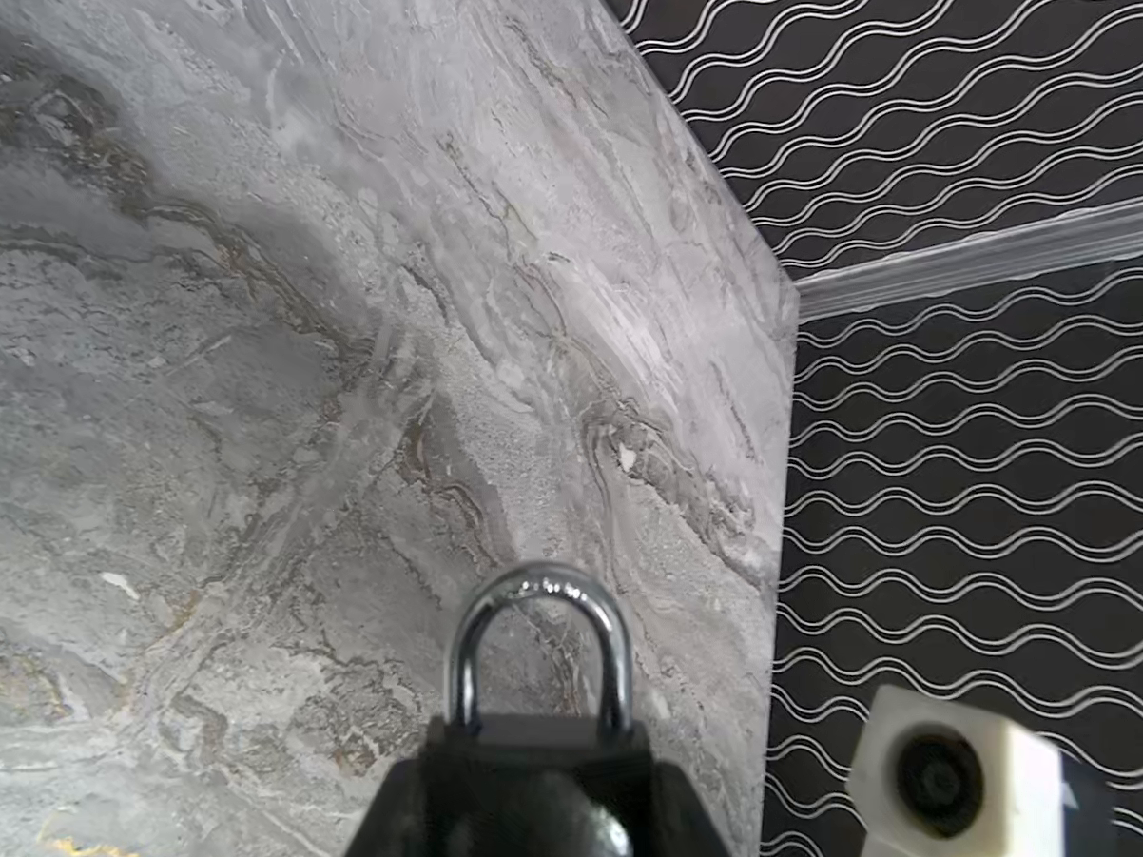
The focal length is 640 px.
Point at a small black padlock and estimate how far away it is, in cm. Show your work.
Location: (534, 784)
Endpoints: (422, 772), (652, 759)
Apparent size = √((652 - 422)² + (772 - 759)²) = 230 px
Physical size ≈ 3.1 cm
Depth = focal length · physical size / apparent size = 640 · 3.1 / 230 = 8.6 cm
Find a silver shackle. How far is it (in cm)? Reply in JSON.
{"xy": [541, 577], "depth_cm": 9.2}
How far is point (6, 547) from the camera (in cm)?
21.1
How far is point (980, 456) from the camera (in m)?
0.634
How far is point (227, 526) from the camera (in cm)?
26.3
